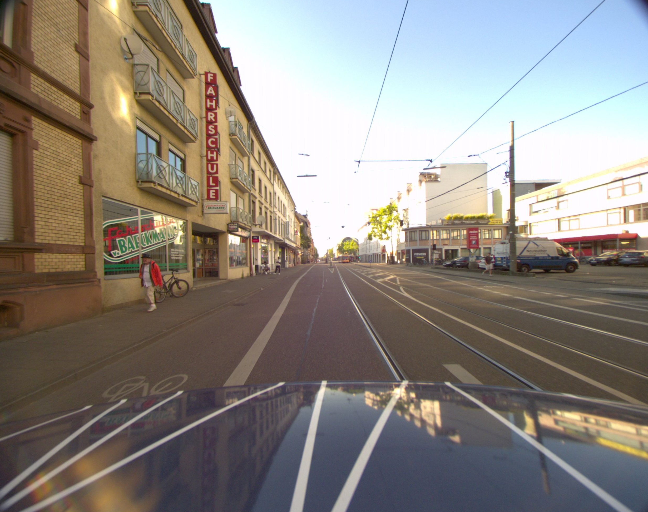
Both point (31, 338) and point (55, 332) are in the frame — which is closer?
point (31, 338)

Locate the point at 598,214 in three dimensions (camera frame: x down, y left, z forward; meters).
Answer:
(-4.89, -32.47, 28.42)

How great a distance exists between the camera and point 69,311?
5.44 metres

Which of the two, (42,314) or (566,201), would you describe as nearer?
(42,314)

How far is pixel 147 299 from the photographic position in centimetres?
669

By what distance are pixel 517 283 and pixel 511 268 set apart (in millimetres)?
2201

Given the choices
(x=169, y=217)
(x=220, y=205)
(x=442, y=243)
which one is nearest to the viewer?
(x=169, y=217)

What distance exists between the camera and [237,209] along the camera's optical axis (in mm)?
15884

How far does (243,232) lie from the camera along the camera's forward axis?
17.9m

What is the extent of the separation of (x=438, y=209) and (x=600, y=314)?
41478 millimetres

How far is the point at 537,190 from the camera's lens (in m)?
42.6

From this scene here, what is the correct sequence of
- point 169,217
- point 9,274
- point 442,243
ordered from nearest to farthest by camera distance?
point 9,274 → point 169,217 → point 442,243

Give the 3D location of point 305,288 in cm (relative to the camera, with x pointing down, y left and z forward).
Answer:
(189, 112, 1408)

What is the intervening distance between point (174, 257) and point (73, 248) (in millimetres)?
4415

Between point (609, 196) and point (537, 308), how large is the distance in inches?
1294

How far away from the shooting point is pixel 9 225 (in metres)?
4.66

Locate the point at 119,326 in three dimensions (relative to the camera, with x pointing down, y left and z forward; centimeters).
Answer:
(173, 502, 585)

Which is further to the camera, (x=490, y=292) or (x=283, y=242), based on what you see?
(x=283, y=242)

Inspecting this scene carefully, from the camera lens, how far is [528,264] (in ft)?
58.5

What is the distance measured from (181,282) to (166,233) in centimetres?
221

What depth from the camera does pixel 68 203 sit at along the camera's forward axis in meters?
5.64

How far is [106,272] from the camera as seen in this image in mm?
6808

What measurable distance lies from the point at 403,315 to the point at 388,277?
16544 millimetres
